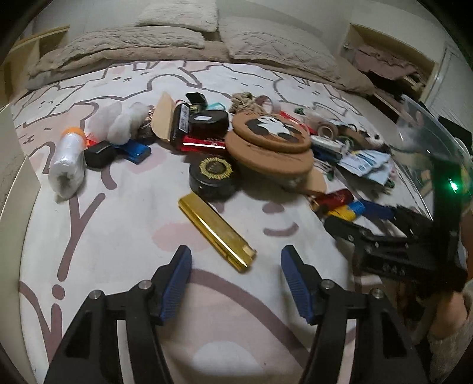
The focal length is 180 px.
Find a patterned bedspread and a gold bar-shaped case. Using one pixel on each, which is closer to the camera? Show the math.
Patterned bedspread: pixel (237, 328), depth: about 10.0 cm
Gold bar-shaped case: pixel (222, 236), depth: about 13.6 cm
Depths: 10.0 < 13.6
Closer to the camera: patterned bedspread
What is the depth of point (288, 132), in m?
0.192
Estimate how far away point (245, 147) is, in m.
0.167
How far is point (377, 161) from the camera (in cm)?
22.0
